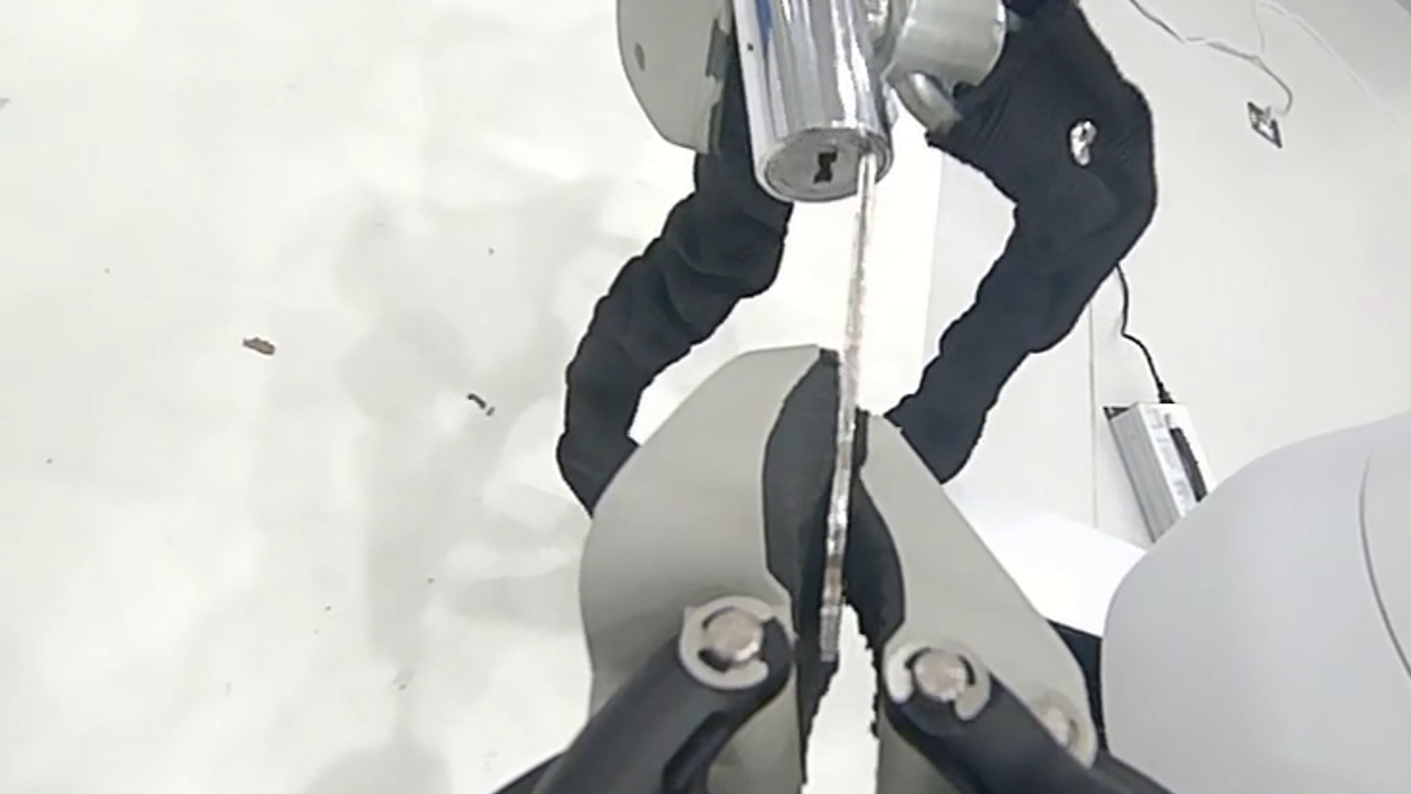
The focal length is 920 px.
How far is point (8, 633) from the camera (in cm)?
26.3
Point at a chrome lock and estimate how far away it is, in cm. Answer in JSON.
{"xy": [806, 18], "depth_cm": 12.3}
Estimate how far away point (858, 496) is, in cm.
11.6
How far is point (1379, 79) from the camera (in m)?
3.183
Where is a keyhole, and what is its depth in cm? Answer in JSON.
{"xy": [825, 170], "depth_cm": 12.9}
